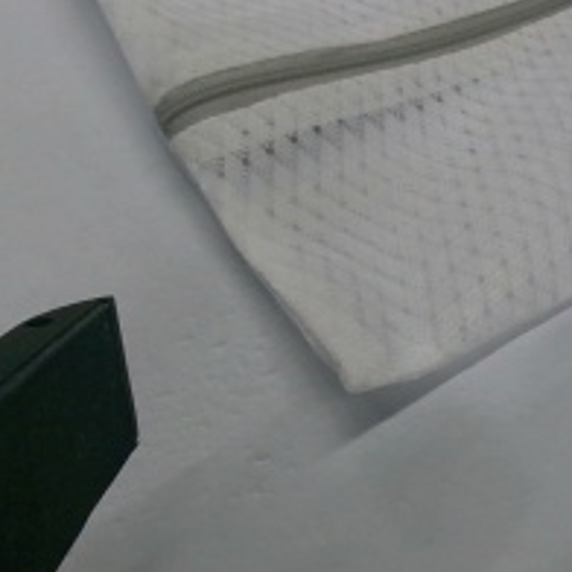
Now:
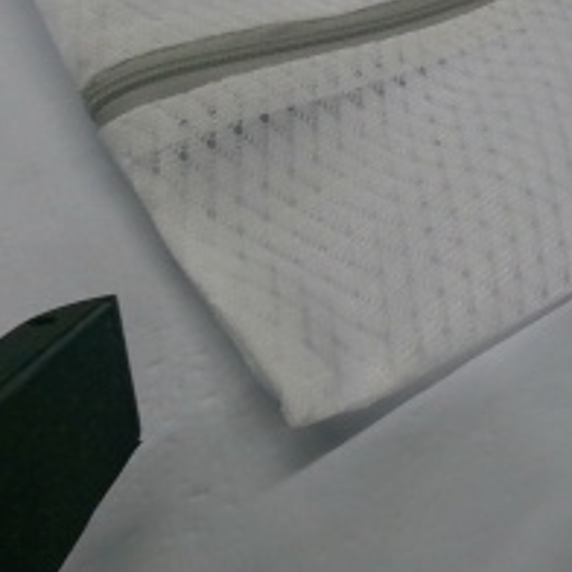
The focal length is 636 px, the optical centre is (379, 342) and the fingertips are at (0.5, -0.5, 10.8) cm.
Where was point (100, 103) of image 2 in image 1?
[171, 117]
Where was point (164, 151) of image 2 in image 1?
[228, 157]
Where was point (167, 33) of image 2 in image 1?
[231, 57]
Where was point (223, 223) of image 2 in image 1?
[281, 221]
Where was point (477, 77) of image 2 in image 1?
[508, 93]
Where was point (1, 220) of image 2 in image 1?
[82, 220]
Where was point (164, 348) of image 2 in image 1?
[229, 331]
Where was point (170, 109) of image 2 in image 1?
[233, 121]
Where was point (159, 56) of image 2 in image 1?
[223, 76]
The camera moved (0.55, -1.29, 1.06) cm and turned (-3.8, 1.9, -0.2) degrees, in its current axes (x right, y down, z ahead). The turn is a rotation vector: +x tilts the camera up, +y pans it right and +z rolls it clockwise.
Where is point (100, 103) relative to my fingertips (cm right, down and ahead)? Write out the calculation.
Same point in image 1: (171, 117)
Lens distortion: small
With the camera's turn undone = (171, 117) rotated by (3.8, -1.9, 0.2) degrees = (142, 65)
Shift in x = 142 - 100 = 42 px
Pixels from centre = 142 - 379 = -237 px
Depth = (focal length * move right - pixels from centre * move ahead) / shift = (636 * 0.55 - (-237) * 1.06) / 42 = (349.8 - (-251.22)) / 42 = 601.02 / 42 = 14.3 cm
Right of the camera = (x - centre x) * depth / focal length = (100 - 379) * 14.3 / 636 = -6.3 cm
Down from the camera = (y - centre y) * depth / focal length = (103 - 342) * 14.3 / 636 = -5.4 cm
From the fingertips = (right, down, depth) - fingertips = (-6.3, -5.4, 14.3) - (0.5, -0.5, 10.8) = (-6.8, -4.9, 3.5) cm
Would the fingertips close on that exact spot? no
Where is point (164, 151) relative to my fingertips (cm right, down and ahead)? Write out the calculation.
Same point in image 1: (228, 157)
Lens distortion: small
With the camera's turn undone = (228, 157) rotated by (3.8, -1.9, 0.2) degrees = (203, 108)
Shift in y = 108 - 151 = -43 px
Pixels from centre = 108 - 342 = -234 px
Depth = (focal length * move down - pixels from centre * move ahead) / shift = (636 * (-1.29) - (-234) * 1.06) / (-43) = (-820.44 - (-248.04)) / (-43) = -572.4 / (-43) = 13.3 cm
Right of the camera = (x - centre x) * depth / focal length = (164 - 379) * 13.3 / 636 = -4.5 cm
Down from the camera = (y - centre y) * depth / focal length = (151 - 342) * 13.3 / 636 = -4.0 cm
From the fingertips = (right, down, depth) - fingertips = (-4.5, -4.0, 13.3) - (0.5, -0.5, 10.8) = (-5.0, -3.5, 2.5) cm
Would the fingertips close on that exact spot? no
